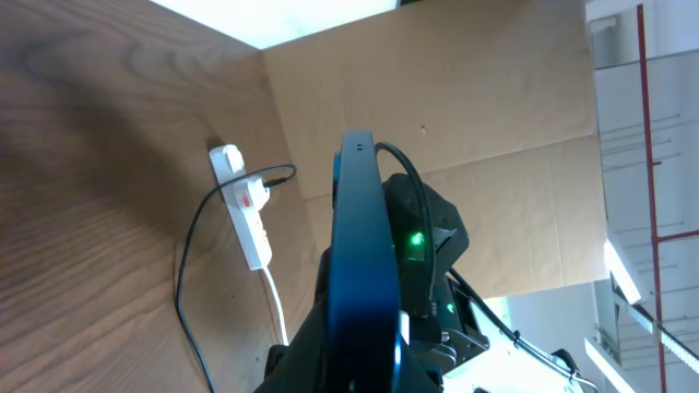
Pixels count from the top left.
(1) Give me the direct distance from the spot at pixel column 210, row 365 to the spot at pixel column 176, row 38. (Unit: millimetres)
Solution: 449
(2) So how far away from us is the spot at pixel column 50, row 72 in this picture (millimetres)?
Solution: 298
(3) which is nearer, the spot at pixel column 282, row 56 or the spot at pixel column 594, row 331
Solution: spot at pixel column 282, row 56
(4) Which sits closer to the camera, the spot at pixel column 210, row 365 or the spot at pixel column 176, row 38, in this frame?
Solution: spot at pixel column 210, row 365
